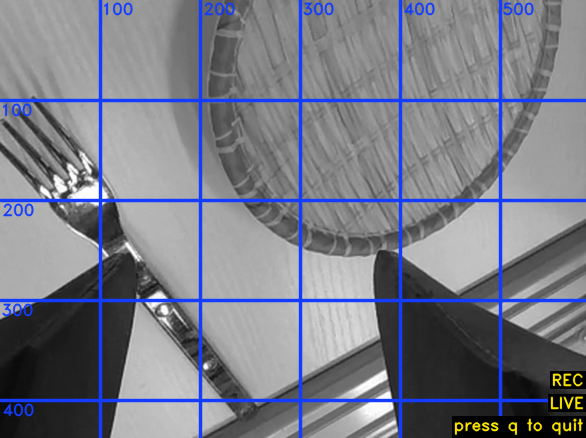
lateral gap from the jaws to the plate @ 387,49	right: 2.3 in
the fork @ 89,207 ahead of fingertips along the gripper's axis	2.5 in
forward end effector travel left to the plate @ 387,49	5.2 in
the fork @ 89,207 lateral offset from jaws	left: 2.7 in
